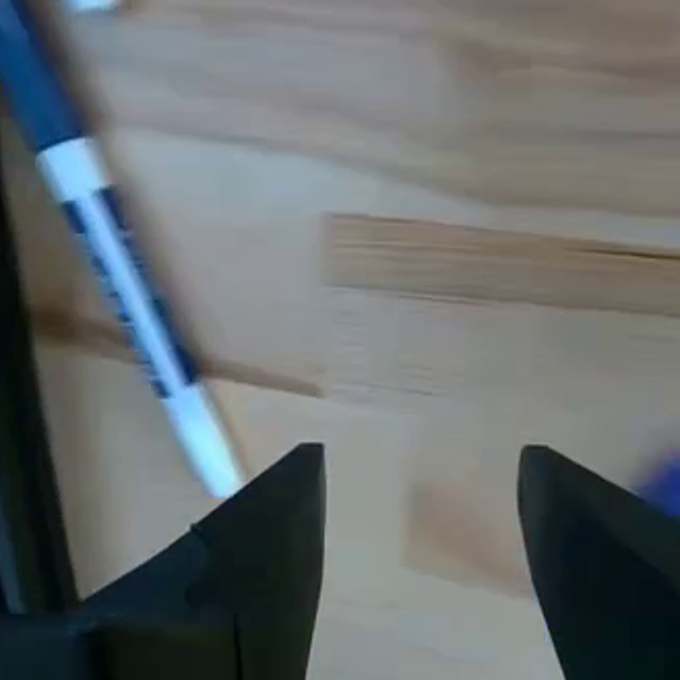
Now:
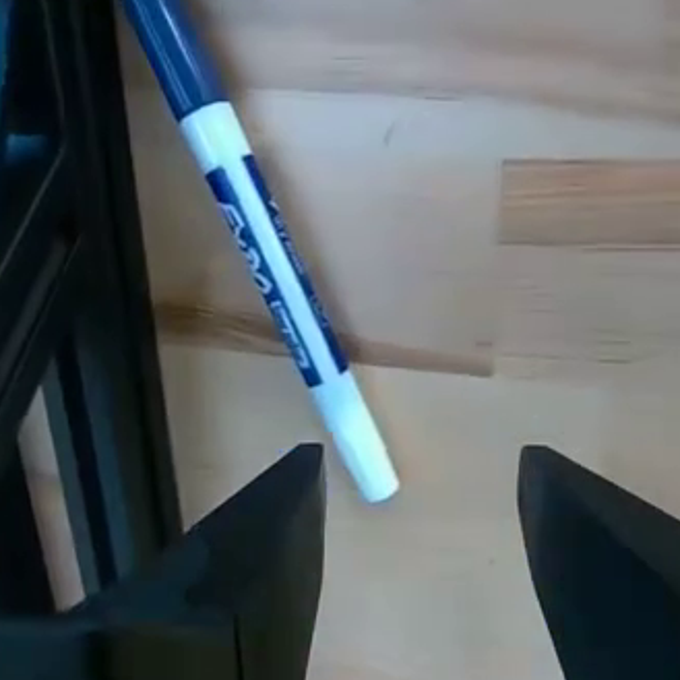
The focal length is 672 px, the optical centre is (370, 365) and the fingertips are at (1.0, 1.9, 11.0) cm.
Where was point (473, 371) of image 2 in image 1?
[306, 392]
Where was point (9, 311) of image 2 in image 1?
out of view
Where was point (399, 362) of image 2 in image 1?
[243, 378]
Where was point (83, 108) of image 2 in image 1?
out of view
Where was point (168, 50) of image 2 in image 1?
[23, 90]
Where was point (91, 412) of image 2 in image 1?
out of view
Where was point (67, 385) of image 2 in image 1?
out of view
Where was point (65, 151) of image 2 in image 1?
out of view
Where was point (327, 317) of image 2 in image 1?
[177, 336]
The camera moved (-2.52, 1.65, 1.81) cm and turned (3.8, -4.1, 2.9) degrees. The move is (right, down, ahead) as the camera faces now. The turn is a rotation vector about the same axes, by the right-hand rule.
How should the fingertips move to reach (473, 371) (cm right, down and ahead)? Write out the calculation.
In image 1: (306, 392)
Lens distortion: small
Without the rotation = (306, 392) rotated by (-3.8, 4.1, -2.9) degrees = (357, 439)
Parallax in x = 357 − 473 = -116 px
Pixels from centre = 357 − 370 = -13 px
Depth = (focal length × move right − pixels from centre × move ahead) / parallax = (672 × (-2.52) − (-13) × 1.81) / (-116) = (-1693.44 − (-23.53)) / (-116) = -1669.91 / (-116) = 14.4 cm
Right of the camera = (x − centre x) × depth / focal length = (473 − 370) × 14.4 / 672 = 2.2 cm
Down from the camera = (y − centre y) × depth / focal length = (371 − 365) × 14.4 / 672 = 0.1 cm
From the fingertips = (right, down, depth) − fingertips = (2.2, 0.1, 14.4) − (1.0, 1.9, 11.0) = (1.2, -1.8, 3.4) cm
Between the fingers? no
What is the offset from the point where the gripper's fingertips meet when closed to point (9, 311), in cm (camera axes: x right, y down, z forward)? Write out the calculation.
In image 1: out of view, so can't triangulate
Estimated depth ≈ 12.7 cm
Right of the camera = (x − centre x) × depth / focal length = (9 − 370) × 12.7 / 672 = -6.8 cm
Down from the camera = (y − centre y) × depth / focal length = (311 − 365) × 12.7 / 672 = -1.0 cm
From the fingertips = (right, down, depth) − fingertips = (-6.8, -1.0, 12.7) − (1.0, 1.9, 11.0) = (-7.8, -2.9, 1.7) cm
Between the fingers? no
